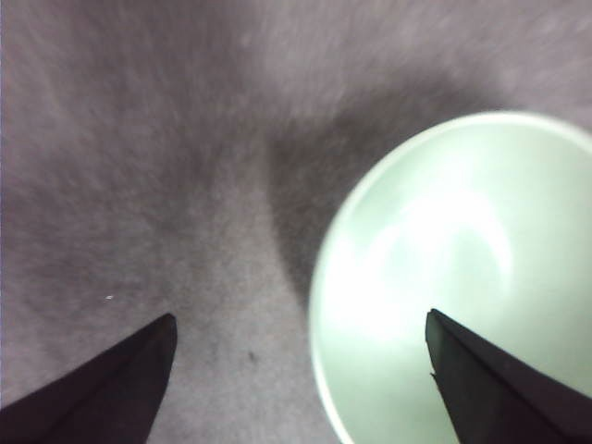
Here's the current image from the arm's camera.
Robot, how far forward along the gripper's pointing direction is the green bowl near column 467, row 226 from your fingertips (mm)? 69 mm
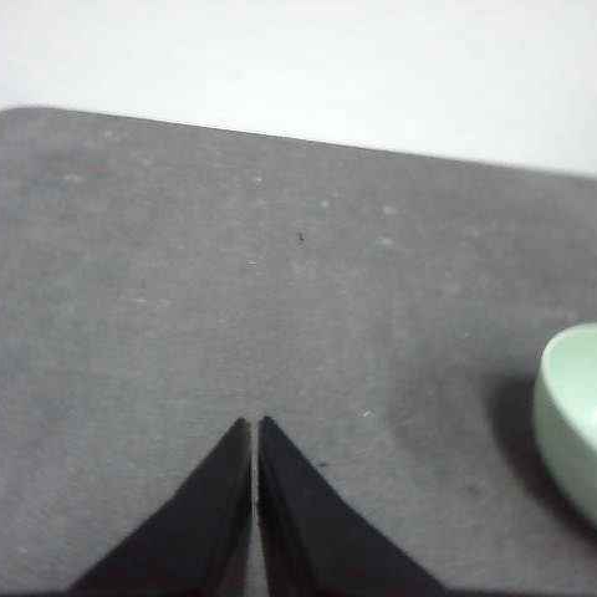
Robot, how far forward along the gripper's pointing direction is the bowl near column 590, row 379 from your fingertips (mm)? 169 mm
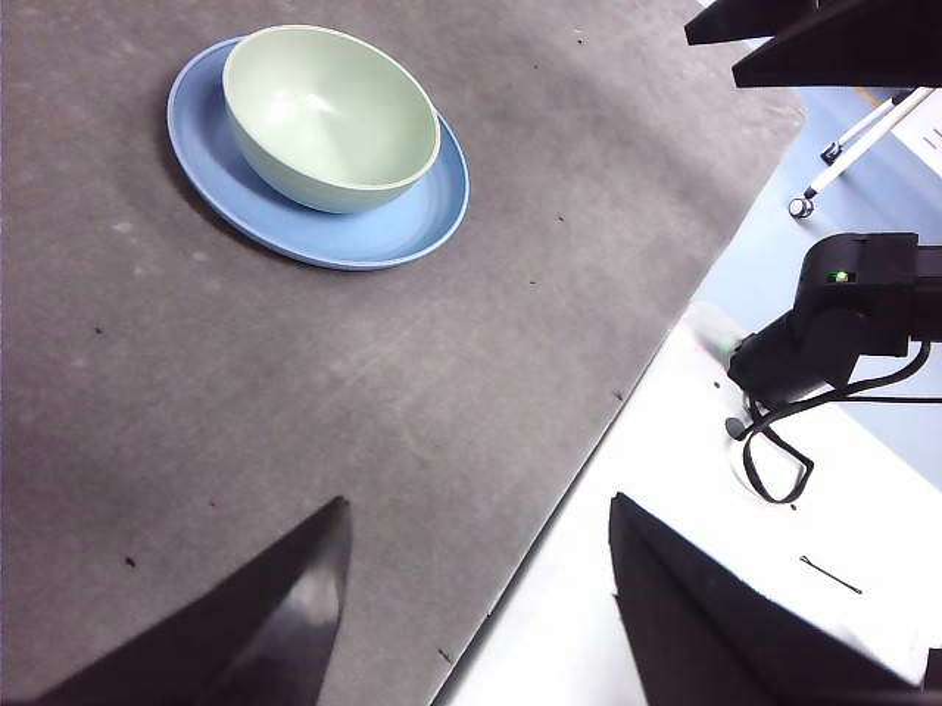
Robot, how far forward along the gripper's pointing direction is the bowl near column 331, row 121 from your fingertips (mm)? 413 mm
